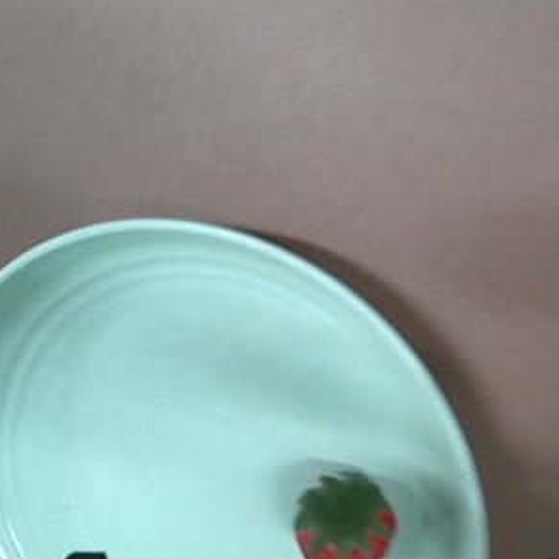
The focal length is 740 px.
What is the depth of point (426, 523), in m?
0.240
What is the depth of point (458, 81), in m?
0.216
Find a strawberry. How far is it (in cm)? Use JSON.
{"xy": [344, 523], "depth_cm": 22.3}
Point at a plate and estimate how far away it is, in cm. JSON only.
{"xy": [145, 388], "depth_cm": 25.8}
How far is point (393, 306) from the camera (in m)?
0.235
